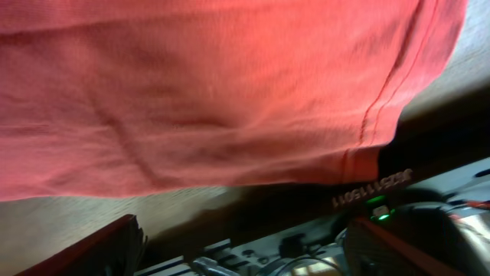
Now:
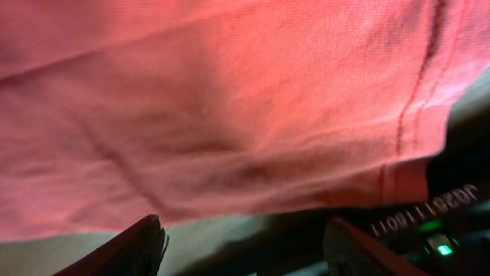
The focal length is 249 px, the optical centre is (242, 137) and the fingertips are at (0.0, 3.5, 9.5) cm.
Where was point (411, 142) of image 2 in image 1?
[371, 133]
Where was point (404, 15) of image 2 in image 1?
[383, 32]
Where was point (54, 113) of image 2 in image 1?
[60, 75]
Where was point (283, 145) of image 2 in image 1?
[271, 126]
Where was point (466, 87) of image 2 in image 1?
[416, 94]
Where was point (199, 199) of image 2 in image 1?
[187, 170]
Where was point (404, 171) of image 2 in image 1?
[362, 156]
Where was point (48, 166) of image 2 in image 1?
[41, 127]
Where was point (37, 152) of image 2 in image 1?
[33, 112]
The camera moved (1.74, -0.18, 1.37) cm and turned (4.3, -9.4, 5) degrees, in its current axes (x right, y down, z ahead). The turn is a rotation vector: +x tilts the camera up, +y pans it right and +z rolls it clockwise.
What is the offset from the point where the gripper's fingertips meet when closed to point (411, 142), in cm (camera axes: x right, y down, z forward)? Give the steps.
Same point in image 1: (371, 133)
Lens distortion: small
With the camera's turn undone = (371, 133) rotated by (-4.3, 9.4, -5) degrees = (428, 138)
Parallax in x = 428 - 411 = 17 px
Pixels from centre = 428 - 242 = 186 px
Depth = (focal length * move right - pixels from centre * move ahead) / parallax = (249 * 1.74 - 186 * 1.37) / 17 = (433.26 - 254.82) / 17 = 178.44 / 17 = 10.5 cm
Right of the camera = (x - centre x) * depth / focal length = (411 - 242) * 10.5 / 249 = 7.1 cm
Down from the camera = (y - centre y) * depth / focal length = (142 - 137) * 10.5 / 249 = 0.2 cm
From the fingertips = (right, down, depth) - fingertips = (7.1, 0.2, 10.5) - (0.0, 3.5, 9.5) = (7.1, -3.3, 1.0) cm
Is that point where the fingertips would close? no
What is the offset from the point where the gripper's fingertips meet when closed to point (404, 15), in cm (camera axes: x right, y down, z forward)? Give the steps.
Same point in image 1: (383, 32)
Lens distortion: small
With the camera's turn undone = (383, 32) rotated by (-4.3, 9.4, -5) degrees = (427, 29)
Parallax in x = 427 - 404 = 23 px
Pixels from centre = 427 - 242 = 185 px
Depth = (focal length * move right - pixels from centre * move ahead) / parallax = (249 * 1.74 - 185 * 1.37) / 23 = (433.26 - 253.45) / 23 = 179.81 / 23 = 7.8 cm
Right of the camera = (x - centre x) * depth / focal length = (404 - 242) * 7.8 / 249 = 5.1 cm
Down from the camera = (y - centre y) * depth / focal length = (15 - 137) * 7.8 / 249 = -3.8 cm
From the fingertips = (right, down, depth) - fingertips = (5.1, -3.8, 7.8) - (0.0, 3.5, 9.5) = (5.1, -7.3, -1.7) cm
Is that point where the fingertips would close? no
